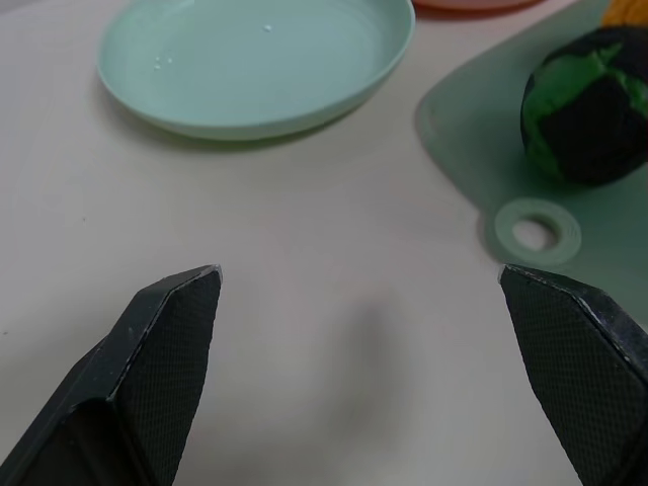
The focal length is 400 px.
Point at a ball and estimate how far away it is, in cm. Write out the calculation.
Pixel: (587, 104)
Opposite edges: (584, 34), (584, 184)
Apparent size = 184 - 34 = 150 px
True size ≈ 5.8 cm
Distance = focal length × true size / apparent size = 400 × 5.8 / 150 = 15.5 cm
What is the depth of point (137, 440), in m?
0.060
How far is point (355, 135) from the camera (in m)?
0.217
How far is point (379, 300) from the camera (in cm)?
15.9
